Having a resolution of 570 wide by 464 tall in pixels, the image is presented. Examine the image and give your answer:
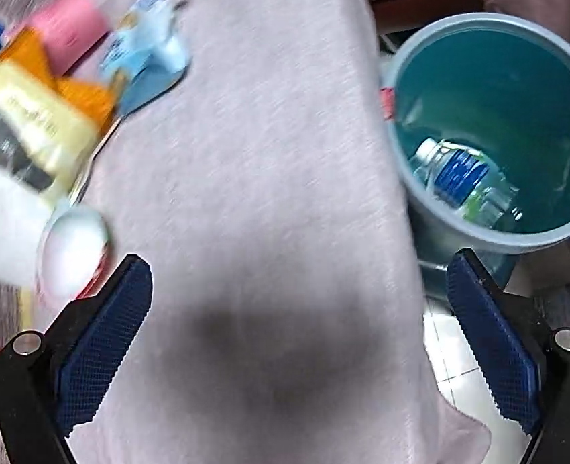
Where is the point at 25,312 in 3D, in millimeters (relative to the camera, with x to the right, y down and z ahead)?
(-195, 71, 267)

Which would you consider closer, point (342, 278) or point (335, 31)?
point (342, 278)

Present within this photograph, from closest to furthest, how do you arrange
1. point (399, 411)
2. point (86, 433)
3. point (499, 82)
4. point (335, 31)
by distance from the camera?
point (399, 411)
point (86, 433)
point (335, 31)
point (499, 82)

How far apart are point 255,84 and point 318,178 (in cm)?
8.7

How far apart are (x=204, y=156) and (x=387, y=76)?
17.7cm

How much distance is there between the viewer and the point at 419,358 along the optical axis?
0.236m

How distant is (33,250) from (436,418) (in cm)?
29.6

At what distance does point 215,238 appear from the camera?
258mm

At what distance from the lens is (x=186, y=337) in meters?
0.246

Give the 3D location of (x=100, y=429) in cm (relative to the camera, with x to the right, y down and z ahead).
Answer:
(-12.2, 13.9, 23.8)

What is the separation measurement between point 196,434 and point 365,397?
10.3 centimetres

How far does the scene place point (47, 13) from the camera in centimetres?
27.0

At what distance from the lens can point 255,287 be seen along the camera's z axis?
24.7cm

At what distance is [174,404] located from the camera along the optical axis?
23.6cm

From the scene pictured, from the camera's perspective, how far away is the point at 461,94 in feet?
1.438

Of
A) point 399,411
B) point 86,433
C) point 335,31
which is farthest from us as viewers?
point 335,31

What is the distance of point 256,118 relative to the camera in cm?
27.5

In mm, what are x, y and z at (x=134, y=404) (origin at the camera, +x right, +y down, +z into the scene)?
(-96, 116, 240)

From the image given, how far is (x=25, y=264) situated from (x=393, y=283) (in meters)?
0.252

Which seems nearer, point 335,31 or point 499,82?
point 335,31

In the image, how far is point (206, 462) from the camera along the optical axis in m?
0.225

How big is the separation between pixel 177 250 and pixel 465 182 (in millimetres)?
391

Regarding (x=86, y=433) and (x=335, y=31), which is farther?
(x=335, y=31)
